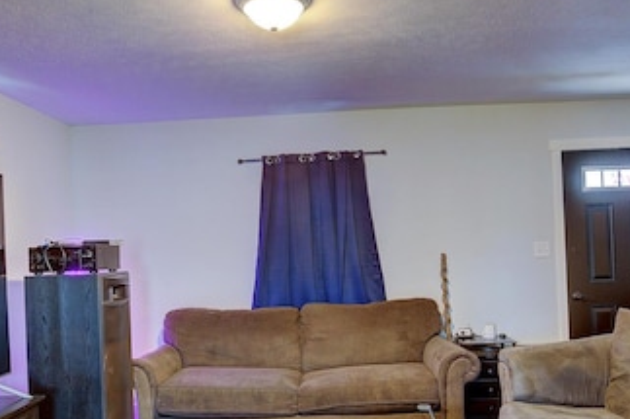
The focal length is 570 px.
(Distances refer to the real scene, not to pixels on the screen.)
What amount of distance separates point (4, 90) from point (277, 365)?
102 inches

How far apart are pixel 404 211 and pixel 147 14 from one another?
2.64 m

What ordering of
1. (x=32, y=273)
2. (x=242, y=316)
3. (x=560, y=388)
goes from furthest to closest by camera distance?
(x=242, y=316)
(x=32, y=273)
(x=560, y=388)

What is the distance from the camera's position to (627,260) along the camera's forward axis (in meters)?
4.52

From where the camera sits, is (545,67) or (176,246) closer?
(545,67)

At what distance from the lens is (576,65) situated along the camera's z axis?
3704mm

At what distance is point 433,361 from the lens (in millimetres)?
3727

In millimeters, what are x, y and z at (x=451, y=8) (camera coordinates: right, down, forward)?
(623, -910, 2743)

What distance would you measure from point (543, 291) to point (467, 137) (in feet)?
4.48

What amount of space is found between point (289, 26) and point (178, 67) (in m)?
0.88

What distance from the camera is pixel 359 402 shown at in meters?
3.51

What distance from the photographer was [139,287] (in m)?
4.67

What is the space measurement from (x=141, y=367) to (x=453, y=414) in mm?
2007

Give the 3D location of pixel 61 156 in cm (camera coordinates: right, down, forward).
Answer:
(-204, -41, 459)

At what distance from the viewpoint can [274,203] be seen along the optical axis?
15.0ft

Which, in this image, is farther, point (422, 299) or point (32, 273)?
point (422, 299)

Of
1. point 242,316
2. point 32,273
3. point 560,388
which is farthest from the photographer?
point 242,316

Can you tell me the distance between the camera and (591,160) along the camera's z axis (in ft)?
15.2

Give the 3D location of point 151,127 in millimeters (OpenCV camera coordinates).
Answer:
(-1356, -661, 4771)

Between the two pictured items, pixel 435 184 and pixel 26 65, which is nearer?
pixel 26 65

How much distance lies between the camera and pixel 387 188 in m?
4.66

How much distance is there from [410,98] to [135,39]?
84.0 inches

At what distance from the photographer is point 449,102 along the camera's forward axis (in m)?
4.54
